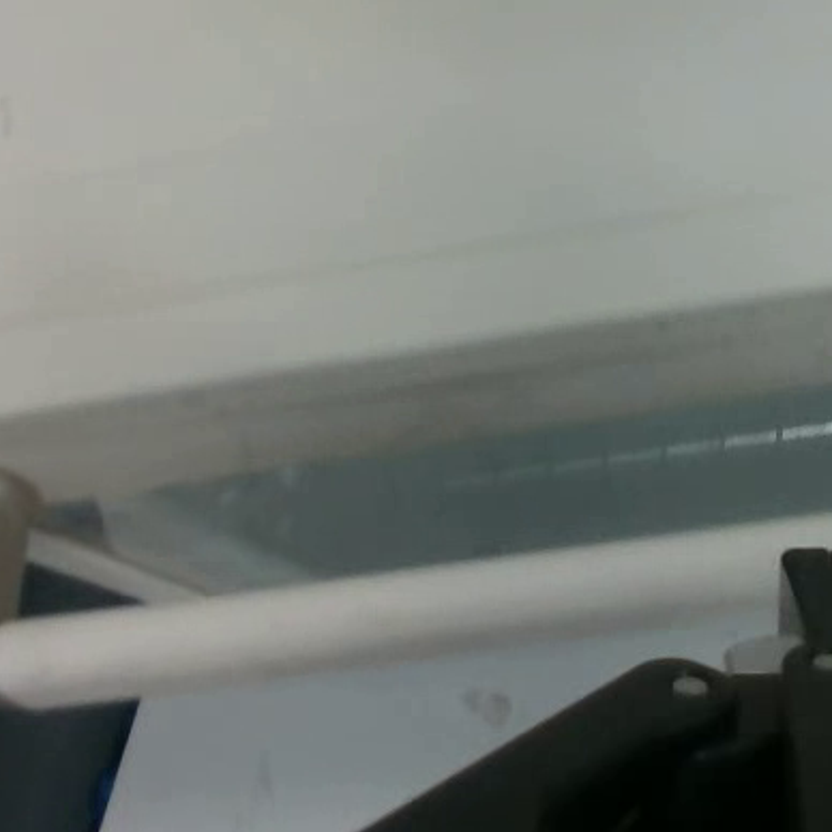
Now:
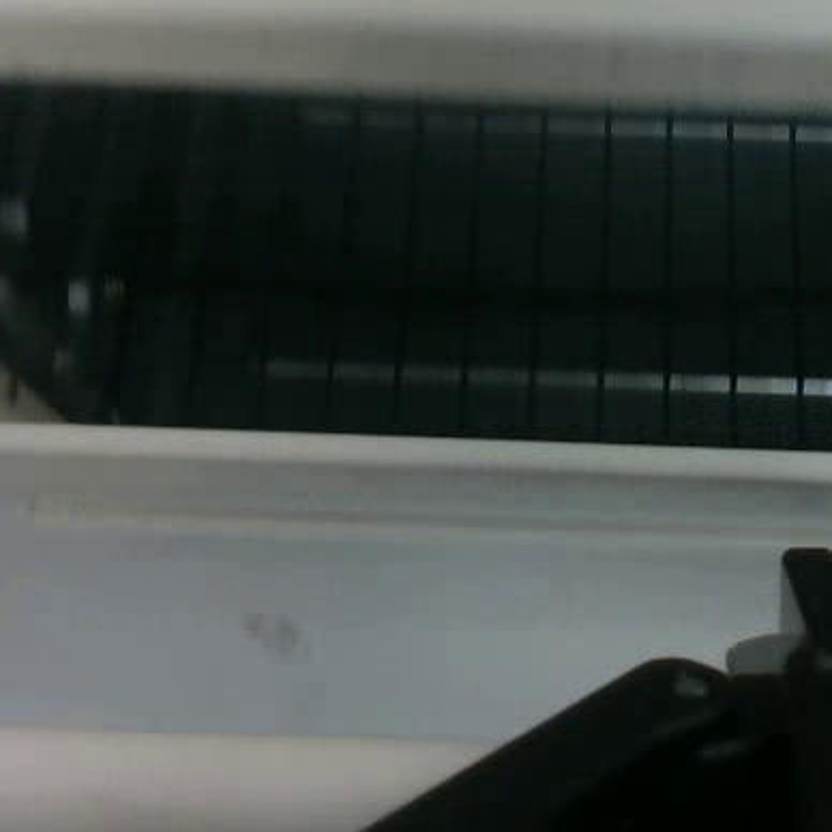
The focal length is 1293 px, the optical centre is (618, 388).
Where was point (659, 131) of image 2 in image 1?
hidden
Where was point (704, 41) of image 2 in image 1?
[719, 314]
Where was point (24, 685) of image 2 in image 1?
[300, 777]
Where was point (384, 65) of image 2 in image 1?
[496, 368]
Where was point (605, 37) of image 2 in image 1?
[648, 324]
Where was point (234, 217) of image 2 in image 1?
hidden
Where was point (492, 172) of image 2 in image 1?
hidden
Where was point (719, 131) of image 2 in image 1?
hidden
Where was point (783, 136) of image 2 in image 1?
out of view
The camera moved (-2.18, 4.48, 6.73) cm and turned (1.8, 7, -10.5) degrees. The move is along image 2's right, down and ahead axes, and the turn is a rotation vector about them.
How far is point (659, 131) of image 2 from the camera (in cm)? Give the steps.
Same point in image 1: hidden, so can't triangulate
Estimated depth ≈ 52.2 cm
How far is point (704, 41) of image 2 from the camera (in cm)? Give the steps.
Same point in image 1: (719, 314)
Lens distortion: small
With the camera's turn undone = (719, 314) rotated by (-1.8, -7, 10.5) degrees = (570, 360)
Shift in y = 360 − 41 = 319 px
Pixels from centre = 360 − 388 = -28 px
Depth = (focal length × move down − pixels from centre × move ahead) ÷ shift = (1293 × 4.48 − (-28) × 6.73) ÷ 319 = (5792.64 − (-188.44)) ÷ 319 = 5981.08 ÷ 319 = 18.7 cm
